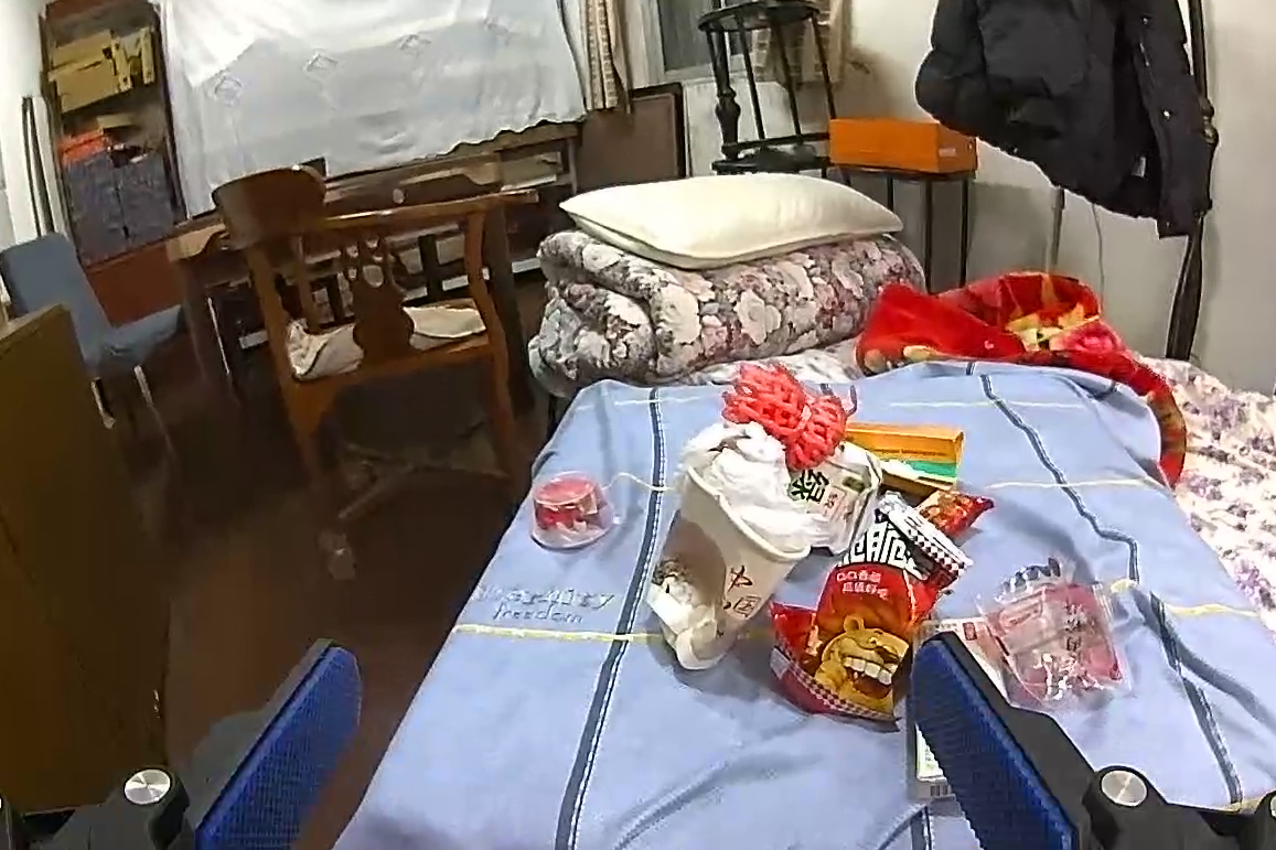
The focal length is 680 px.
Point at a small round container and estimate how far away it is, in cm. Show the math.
Location: (570, 508)
Edges: (532, 512), (613, 510)
Size in the image = √((613 − 532)² + (512 − 510)²) = 81 px
Physical size ≈ 5.3 cm
Distance = focal length × physical size / size in the image = 680 × 5.3 / 81 = 44.5 cm
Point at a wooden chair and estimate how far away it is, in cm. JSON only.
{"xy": [372, 299], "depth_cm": 105.2}
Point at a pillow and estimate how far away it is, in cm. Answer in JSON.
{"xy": [728, 219], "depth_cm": 124.4}
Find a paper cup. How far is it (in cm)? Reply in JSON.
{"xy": [730, 563], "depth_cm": 29.6}
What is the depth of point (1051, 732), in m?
0.073
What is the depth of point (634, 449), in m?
0.549
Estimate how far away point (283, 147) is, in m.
2.479
